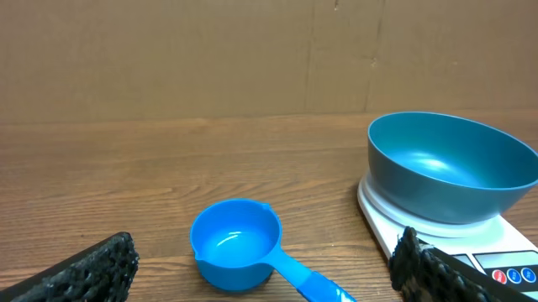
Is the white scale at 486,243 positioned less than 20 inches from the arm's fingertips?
Yes.
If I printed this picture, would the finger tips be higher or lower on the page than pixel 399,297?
Higher.
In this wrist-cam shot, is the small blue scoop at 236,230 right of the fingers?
No.
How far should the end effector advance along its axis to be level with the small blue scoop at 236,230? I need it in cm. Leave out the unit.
15.9
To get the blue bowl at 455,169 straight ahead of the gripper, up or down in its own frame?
down
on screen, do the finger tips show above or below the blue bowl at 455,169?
Below.
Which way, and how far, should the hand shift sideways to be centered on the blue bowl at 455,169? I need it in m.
right by 0.245
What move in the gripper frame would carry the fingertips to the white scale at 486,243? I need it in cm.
right by 22.6, then down by 13.8, then forward by 14.0
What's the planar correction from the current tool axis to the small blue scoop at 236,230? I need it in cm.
left by 3.6, then down by 13.6
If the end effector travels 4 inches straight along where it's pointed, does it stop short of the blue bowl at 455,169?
Yes.
